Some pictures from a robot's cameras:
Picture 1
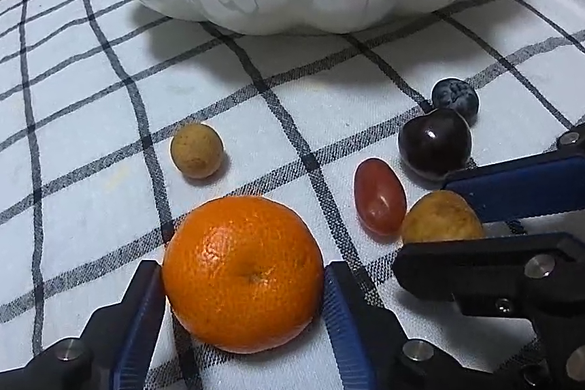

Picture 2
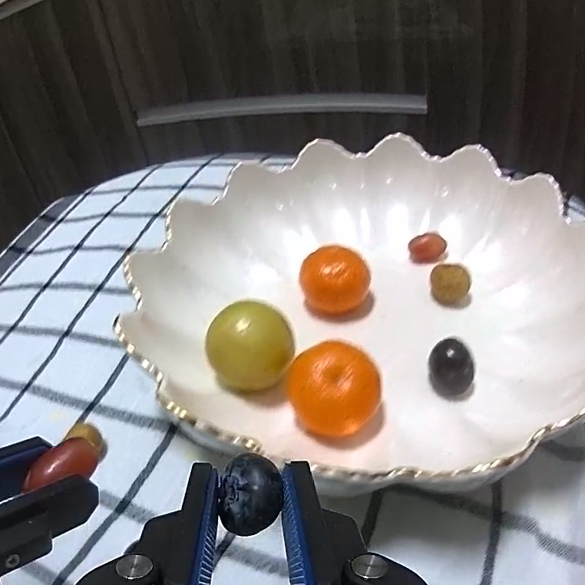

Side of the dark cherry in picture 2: right.
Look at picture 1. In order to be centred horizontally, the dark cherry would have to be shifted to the left.
